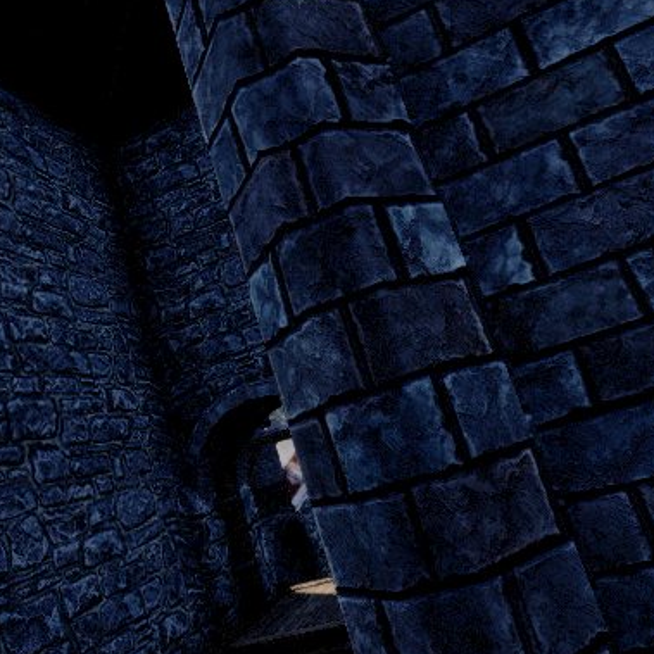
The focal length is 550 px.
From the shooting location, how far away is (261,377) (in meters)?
9.46

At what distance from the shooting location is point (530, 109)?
1.63 m

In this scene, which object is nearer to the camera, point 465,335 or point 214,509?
point 465,335

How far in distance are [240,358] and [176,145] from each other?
4396 millimetres

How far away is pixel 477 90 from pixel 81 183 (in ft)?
31.6

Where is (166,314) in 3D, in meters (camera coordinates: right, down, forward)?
(-3.03, -0.22, 10.15)

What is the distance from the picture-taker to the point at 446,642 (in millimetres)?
985

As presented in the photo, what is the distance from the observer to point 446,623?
0.99 meters

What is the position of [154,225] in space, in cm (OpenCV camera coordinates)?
(-336, -196, 1052)

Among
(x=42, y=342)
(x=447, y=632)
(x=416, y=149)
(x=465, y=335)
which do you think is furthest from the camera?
(x=42, y=342)

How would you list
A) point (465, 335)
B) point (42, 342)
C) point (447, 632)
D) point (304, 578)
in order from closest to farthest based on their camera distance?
point (447, 632) → point (465, 335) → point (42, 342) → point (304, 578)

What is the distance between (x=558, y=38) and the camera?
5.36 feet

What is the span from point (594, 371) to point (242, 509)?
33.1 feet

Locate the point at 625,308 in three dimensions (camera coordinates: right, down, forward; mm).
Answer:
(767, -47, 1486)

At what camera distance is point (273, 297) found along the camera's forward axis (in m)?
1.26

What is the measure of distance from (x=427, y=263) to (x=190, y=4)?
0.92 metres

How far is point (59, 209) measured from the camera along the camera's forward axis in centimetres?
884

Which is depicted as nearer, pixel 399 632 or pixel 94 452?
pixel 399 632

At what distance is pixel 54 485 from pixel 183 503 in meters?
2.91

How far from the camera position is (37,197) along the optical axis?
8.41 m

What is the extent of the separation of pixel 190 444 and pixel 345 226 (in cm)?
908

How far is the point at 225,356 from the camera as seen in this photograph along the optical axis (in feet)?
31.9

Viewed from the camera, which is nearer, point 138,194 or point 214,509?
point 214,509
